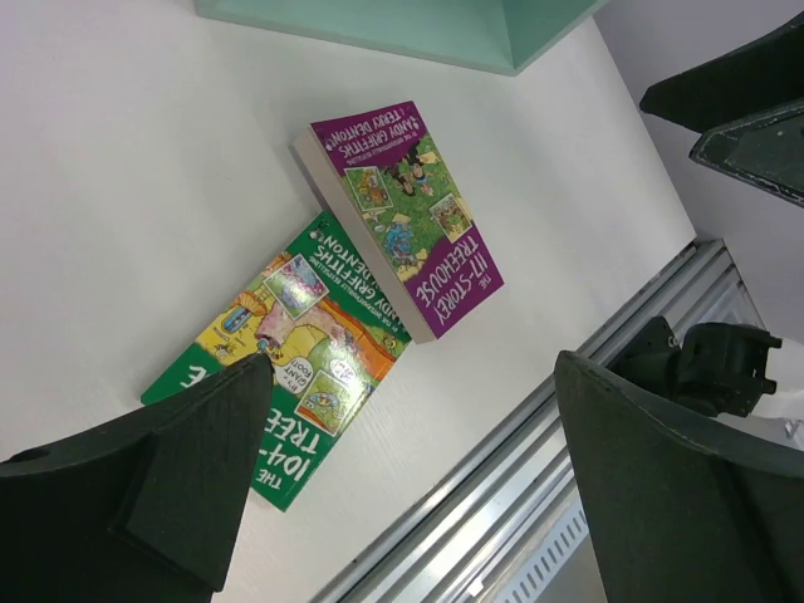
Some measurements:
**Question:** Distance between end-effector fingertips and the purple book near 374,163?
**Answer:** 30.2 cm

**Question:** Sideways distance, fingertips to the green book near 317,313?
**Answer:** left by 7.4 cm

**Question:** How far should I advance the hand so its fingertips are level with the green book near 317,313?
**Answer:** 16.1 cm

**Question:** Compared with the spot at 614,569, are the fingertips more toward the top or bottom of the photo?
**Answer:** top

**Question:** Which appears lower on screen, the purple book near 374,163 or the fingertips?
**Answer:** the fingertips

